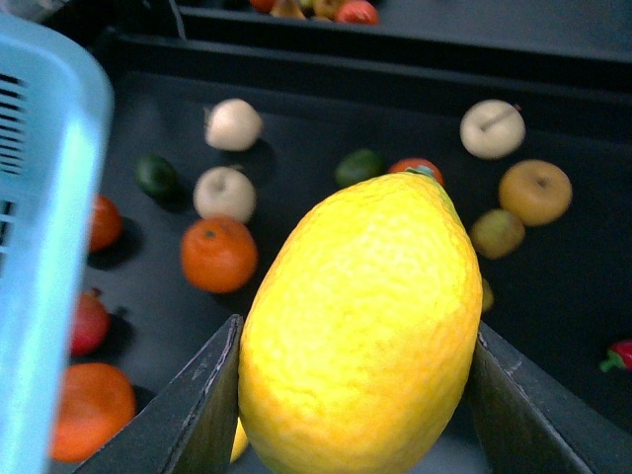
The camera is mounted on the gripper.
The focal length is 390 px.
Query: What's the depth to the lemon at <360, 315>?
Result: approx. 7.7 centimeters
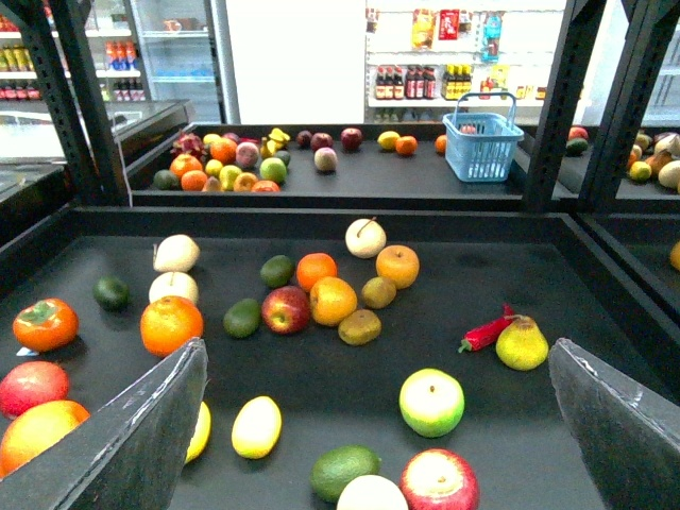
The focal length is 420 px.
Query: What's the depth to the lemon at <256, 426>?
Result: approx. 52.1 centimeters
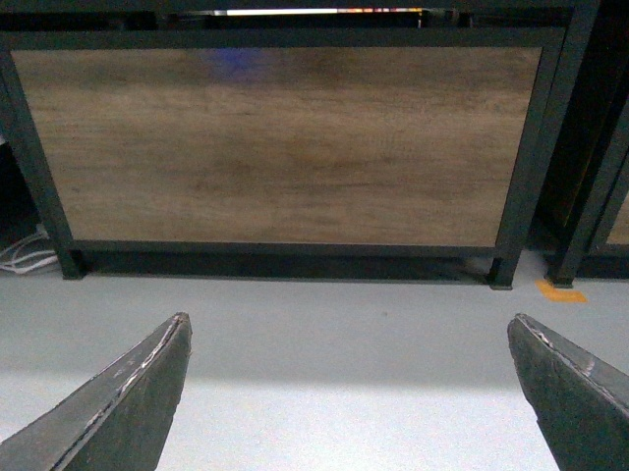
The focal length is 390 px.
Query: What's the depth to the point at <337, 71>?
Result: approx. 71.5 centimeters
